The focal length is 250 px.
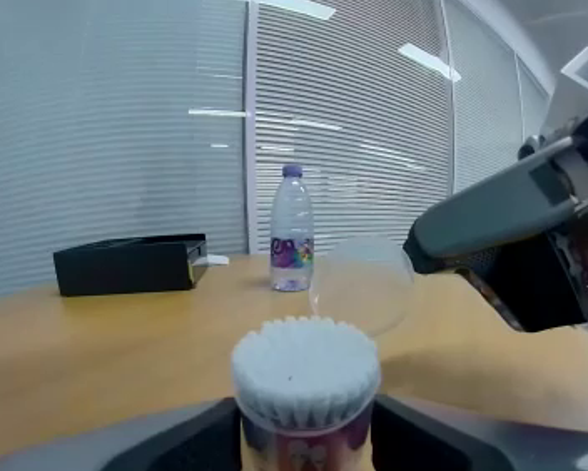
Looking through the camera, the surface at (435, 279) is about 48cm away.
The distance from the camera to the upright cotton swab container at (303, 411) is 6cm.
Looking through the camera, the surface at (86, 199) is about 64cm away.
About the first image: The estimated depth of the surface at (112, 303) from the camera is 34cm.
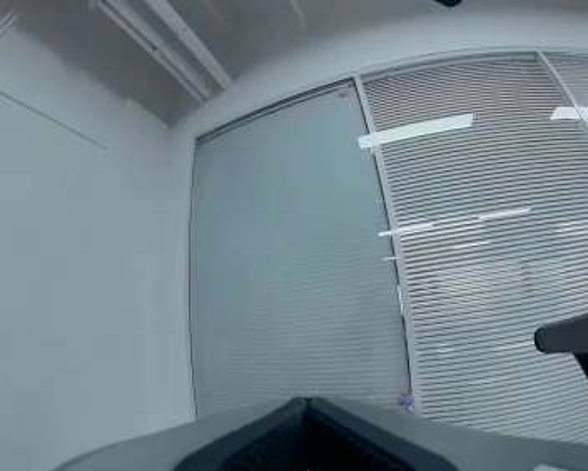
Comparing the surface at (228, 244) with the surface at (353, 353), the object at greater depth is the surface at (228, 244).
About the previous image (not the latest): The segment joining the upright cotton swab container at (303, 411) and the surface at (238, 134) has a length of 87cm.
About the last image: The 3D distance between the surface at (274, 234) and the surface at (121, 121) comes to 129cm.
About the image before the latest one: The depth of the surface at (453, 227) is 11cm.
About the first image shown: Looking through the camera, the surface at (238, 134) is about 81cm away.
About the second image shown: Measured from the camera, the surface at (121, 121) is 144cm away.
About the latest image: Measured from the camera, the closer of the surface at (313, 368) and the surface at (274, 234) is the surface at (313, 368).
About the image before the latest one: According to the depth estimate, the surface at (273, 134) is 86cm from the camera.
